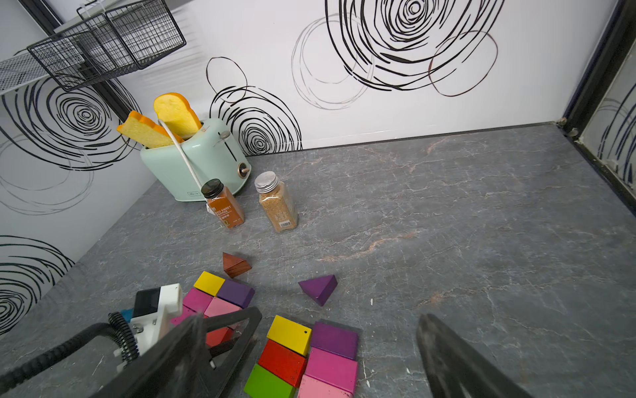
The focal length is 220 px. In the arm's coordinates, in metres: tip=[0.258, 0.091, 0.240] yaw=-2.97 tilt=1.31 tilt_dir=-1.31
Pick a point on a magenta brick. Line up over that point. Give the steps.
Magenta brick: pixel (331, 368)
Spot straight below the gripper: below the image
Error right in the image ≈ -0.048 m
Error up in the image ≈ 0.034 m
Image right, in the arm's axes = (cos(yaw), sin(yaw)) = (cos(-2.97), sin(-2.97)) = (-0.985, -0.171)
Image up, in the arm's axes = (-sin(yaw), cos(yaw)) = (0.171, -0.985)
Move = error right × image right + error up × image up = -0.048 × (-0.985, -0.171) + 0.034 × (0.171, -0.985) = (0.053, -0.025) m
Goal = tip + move = (0.258, 0.091) + (0.053, -0.025) = (0.311, 0.066) m
Length of the move = √(0.053² + (-0.025)²) = 0.059 m
Lined up before the move (within 0.02 m)? 0.059 ≥ 0.02, so no
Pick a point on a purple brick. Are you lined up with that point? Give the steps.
Purple brick: pixel (335, 339)
Spot straight below the gripper: below the image
Error right in the image ≈ -0.041 m
Error up in the image ≈ 0.063 m
Image right, in the arm's axes = (cos(yaw), sin(yaw)) = (cos(-2.97), sin(-2.97)) = (-0.985, -0.171)
Image up, in the arm's axes = (-sin(yaw), cos(yaw)) = (0.171, -0.985)
Move = error right × image right + error up × image up = -0.041 × (-0.985, -0.171) + 0.063 × (0.171, -0.985) = (0.051, -0.055) m
Goal = tip + move = (0.258, 0.091) + (0.051, -0.055) = (0.309, 0.036) m
Length of the move = √(0.051² + (-0.055)²) = 0.075 m
Lined up (within 0.02 m)? 0.075 ≥ 0.02, so no
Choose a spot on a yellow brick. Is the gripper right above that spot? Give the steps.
Yellow brick: pixel (290, 334)
Spot straight below the gripper: below the image
Error right in the image ≈ -0.104 m
Error up in the image ≈ 0.073 m
Image right, in the arm's axes = (cos(yaw), sin(yaw)) = (cos(-2.97), sin(-2.97)) = (-0.985, -0.171)
Image up, in the arm's axes = (-sin(yaw), cos(yaw)) = (0.171, -0.985)
Move = error right × image right + error up × image up = -0.104 × (-0.985, -0.171) + 0.073 × (0.171, -0.985) = (0.115, -0.054) m
Goal = tip + move = (0.258, 0.091) + (0.115, -0.054) = (0.373, 0.037) m
Length of the move = √(0.115² + (-0.054)²) = 0.127 m
Lined up (within 0.02 m)? 0.127 ≥ 0.02, so no
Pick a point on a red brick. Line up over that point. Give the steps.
Red brick: pixel (282, 362)
Spot straight below the gripper: below the image
Error right in the image ≈ -0.112 m
Error up in the image ≈ 0.043 m
Image right, in the arm's axes = (cos(yaw), sin(yaw)) = (cos(-2.97), sin(-2.97)) = (-0.985, -0.171)
Image up, in the arm's axes = (-sin(yaw), cos(yaw)) = (0.171, -0.985)
Move = error right × image right + error up × image up = -0.112 × (-0.985, -0.171) + 0.043 × (0.171, -0.985) = (0.118, -0.023) m
Goal = tip + move = (0.258, 0.091) + (0.118, -0.023) = (0.376, 0.068) m
Length of the move = √(0.118² + (-0.023)²) = 0.120 m
Lined up before the move (within 0.02 m)? 0.120 ≥ 0.02, so no
